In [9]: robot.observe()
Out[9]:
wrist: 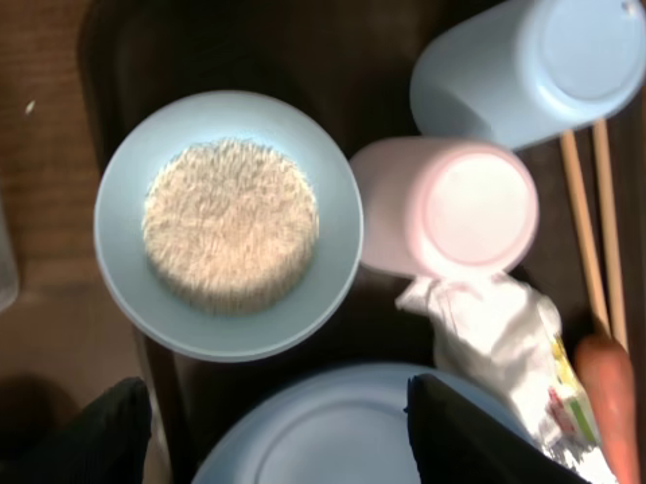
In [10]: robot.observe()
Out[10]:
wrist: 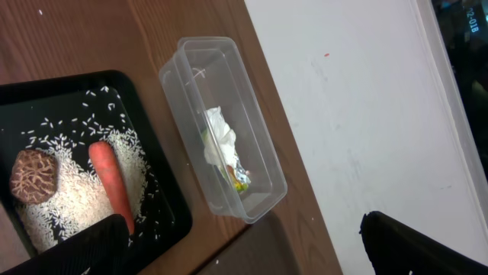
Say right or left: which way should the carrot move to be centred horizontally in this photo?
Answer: Right
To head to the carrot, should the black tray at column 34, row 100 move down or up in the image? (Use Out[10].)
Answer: Down
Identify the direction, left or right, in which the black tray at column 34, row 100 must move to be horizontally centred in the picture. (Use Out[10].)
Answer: Right
